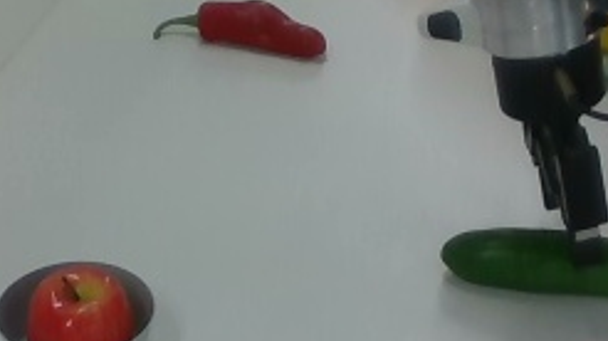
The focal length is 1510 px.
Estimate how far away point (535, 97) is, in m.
1.06
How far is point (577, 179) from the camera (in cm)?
105.6
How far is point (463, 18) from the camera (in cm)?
107.6
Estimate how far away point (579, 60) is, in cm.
104.9
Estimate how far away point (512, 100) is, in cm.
108.0
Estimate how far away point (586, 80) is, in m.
1.06
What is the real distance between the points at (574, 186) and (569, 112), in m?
0.05
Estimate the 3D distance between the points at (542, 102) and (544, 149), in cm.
4.7
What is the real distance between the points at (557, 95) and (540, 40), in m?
0.05
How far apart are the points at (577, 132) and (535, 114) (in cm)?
3.2
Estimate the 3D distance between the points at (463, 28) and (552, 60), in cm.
6.8
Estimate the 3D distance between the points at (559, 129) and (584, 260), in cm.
10.3
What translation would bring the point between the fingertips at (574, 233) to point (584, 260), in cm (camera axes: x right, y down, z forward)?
-0.9, 2.0, -5.1
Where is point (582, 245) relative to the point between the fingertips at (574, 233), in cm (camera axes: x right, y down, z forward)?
-1.3, 1.0, -5.8
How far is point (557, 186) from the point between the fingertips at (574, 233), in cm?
7.8
